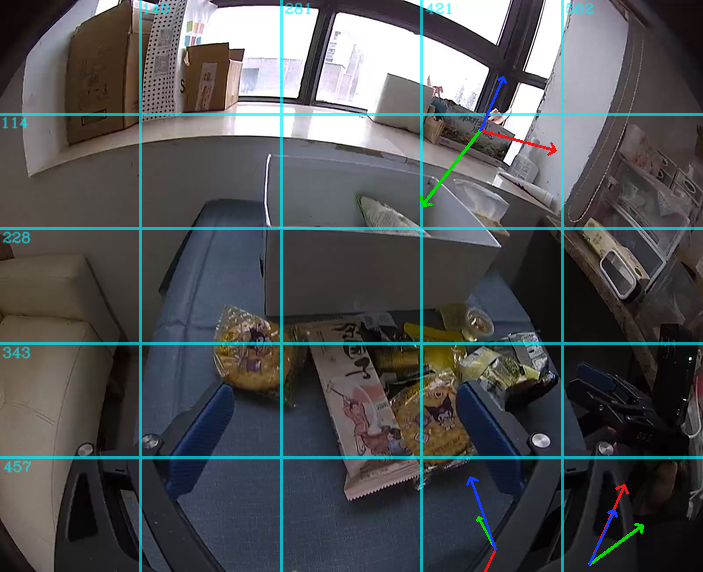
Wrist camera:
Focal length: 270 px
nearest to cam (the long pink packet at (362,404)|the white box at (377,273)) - the long pink packet
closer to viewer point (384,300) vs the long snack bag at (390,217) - point (384,300)
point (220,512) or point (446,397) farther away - point (446,397)
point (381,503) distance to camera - 8 in
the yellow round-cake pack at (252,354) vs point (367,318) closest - the yellow round-cake pack at (252,354)
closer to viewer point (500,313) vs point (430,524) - point (430,524)
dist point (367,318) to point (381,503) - 8 in
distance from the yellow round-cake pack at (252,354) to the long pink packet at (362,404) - 4 in
